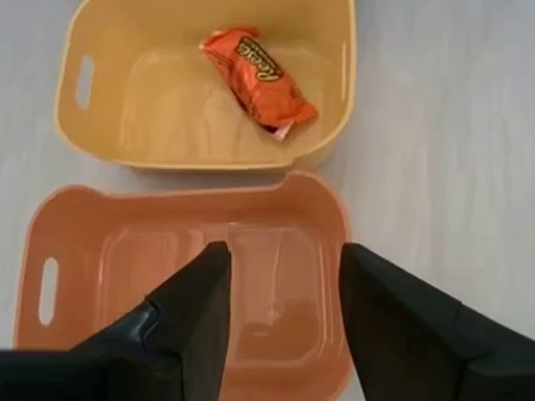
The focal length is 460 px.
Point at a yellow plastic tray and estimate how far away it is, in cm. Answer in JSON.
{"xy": [151, 114], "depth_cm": 29.1}
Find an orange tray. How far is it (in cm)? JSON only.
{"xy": [120, 239], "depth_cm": 26.9}
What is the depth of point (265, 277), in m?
0.25
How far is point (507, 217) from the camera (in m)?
0.24
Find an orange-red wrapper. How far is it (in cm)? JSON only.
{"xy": [273, 103], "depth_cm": 26.0}
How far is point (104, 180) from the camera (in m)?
0.29
